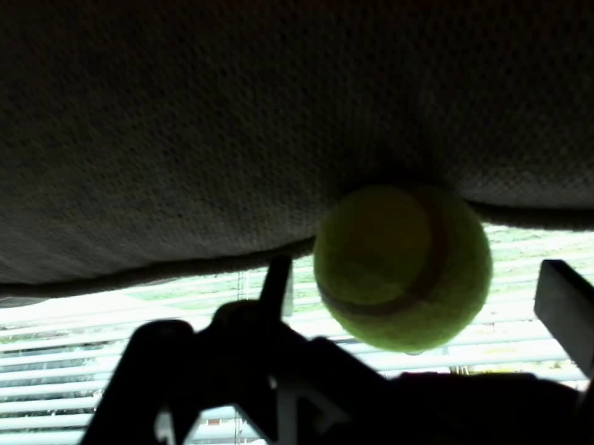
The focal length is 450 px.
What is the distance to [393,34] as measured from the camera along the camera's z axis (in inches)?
4.37

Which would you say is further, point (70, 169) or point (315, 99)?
point (70, 169)

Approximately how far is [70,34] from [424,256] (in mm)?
124

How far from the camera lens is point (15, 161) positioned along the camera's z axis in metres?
0.171

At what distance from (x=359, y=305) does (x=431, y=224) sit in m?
0.034

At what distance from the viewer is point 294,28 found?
0.117m

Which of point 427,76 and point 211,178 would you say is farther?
point 211,178

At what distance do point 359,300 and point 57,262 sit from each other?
0.158 metres

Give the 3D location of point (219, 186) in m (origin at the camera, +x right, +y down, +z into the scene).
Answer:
(-0.027, -0.012, 0.160)

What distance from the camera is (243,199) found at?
0.164m

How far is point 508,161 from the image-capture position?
131mm

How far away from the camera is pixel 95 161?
0.530ft

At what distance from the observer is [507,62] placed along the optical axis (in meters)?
0.108

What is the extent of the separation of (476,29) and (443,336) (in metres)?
0.091

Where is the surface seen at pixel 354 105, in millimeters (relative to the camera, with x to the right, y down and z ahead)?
(16, -33, 126)

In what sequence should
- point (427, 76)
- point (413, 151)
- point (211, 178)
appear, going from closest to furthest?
point (427, 76) < point (413, 151) < point (211, 178)

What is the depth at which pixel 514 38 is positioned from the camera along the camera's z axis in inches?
4.10

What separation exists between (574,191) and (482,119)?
0.146 ft

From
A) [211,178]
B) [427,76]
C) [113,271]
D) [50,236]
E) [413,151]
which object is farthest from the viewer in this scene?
[113,271]

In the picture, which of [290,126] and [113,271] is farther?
[113,271]

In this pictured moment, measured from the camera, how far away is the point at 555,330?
141 millimetres

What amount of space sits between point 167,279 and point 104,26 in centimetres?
12.8

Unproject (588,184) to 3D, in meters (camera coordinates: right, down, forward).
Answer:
(0.089, -0.012, 0.133)
